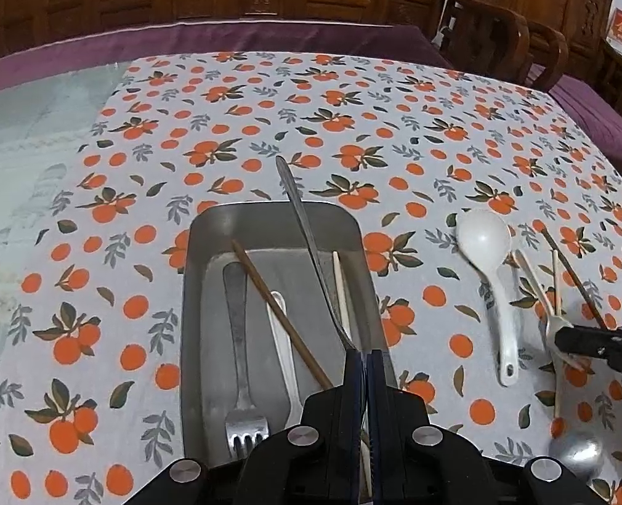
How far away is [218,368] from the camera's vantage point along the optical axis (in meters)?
0.249

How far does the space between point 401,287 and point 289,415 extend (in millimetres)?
142

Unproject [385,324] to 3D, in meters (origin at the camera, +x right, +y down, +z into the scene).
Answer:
(0.057, 0.056, 0.285)

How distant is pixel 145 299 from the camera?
280mm

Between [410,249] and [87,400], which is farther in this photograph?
[410,249]

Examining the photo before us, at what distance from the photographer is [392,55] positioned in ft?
3.039

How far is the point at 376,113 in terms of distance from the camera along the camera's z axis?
48.5cm

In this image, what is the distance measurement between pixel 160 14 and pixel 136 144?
940 mm

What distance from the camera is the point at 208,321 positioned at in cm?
27.1

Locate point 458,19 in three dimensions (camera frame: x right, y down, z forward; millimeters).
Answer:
(409, -701, 906)

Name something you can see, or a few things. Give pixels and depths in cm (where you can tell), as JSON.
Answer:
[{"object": "brown chopstick", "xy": [278, 311], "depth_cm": 27.5}, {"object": "metal fork", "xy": [240, 366], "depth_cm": 25.2}, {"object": "long metal utensil", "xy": [311, 242]}, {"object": "pale chopstick", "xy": [342, 292], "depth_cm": 29.3}, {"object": "metal tray", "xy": [193, 316]}, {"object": "tabletop", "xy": [119, 193], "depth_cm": 35.0}]

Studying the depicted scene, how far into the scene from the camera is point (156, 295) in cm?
28.3

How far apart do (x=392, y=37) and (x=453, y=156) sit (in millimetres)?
790

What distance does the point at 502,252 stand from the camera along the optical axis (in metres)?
0.334

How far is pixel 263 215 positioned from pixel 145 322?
4.85 inches

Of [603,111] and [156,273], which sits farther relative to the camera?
[603,111]

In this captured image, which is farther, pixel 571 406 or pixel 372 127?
pixel 372 127

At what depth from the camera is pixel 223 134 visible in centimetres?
42.2
